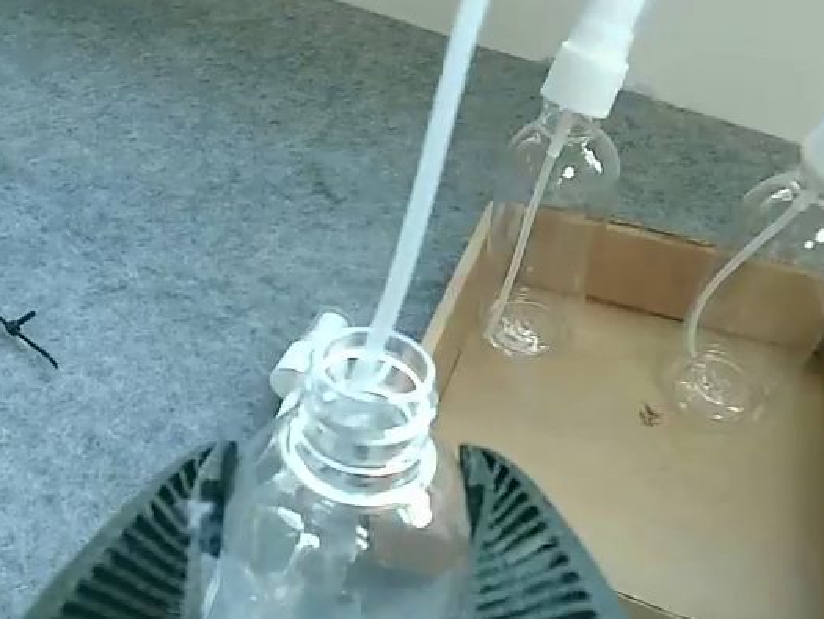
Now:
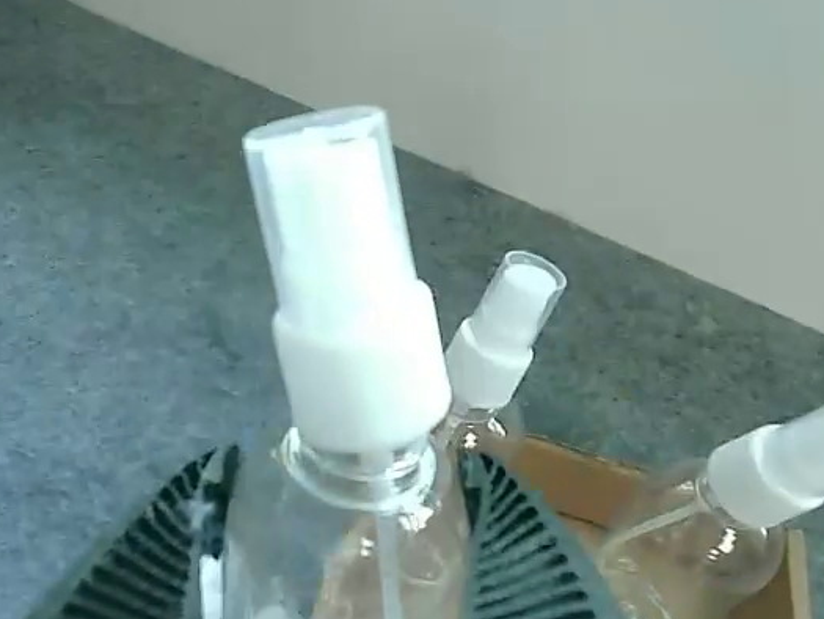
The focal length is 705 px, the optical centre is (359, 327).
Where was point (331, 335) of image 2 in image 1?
moved
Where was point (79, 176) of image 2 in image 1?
[190, 74]
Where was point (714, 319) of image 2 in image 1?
hidden
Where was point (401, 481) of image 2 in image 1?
moved
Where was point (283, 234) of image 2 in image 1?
moved
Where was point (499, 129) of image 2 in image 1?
[584, 8]
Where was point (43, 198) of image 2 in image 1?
[159, 90]
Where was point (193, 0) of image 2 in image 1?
out of view
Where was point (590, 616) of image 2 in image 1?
on the gripper
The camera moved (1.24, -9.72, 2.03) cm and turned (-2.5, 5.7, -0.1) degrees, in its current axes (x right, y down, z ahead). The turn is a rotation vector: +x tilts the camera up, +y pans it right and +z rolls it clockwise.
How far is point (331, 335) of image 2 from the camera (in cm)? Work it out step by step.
Match in image 1: it moved, so can't triangulate
Estimated depth ≈ 9.0 cm
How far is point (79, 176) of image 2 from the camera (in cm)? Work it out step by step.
Match in image 1: (190, 74)
Lens distortion: small
With the camera's turn undone = (190, 74) rotated by (2.5, -5.7, 0.1) degrees = (111, 30)
Shift in y = 30 − 176 = -146 px
Pixels from centre = 30 − 327 = -297 px
Depth = (focal length × move down − pixels from centre × move ahead) ÷ shift = (705 × (-9.72) − (-297) × 2.03) ÷ (-146) = (-6852.6 − (-602.91)) ÷ (-146) = -6249.69 ÷ (-146) = 42.8 cm
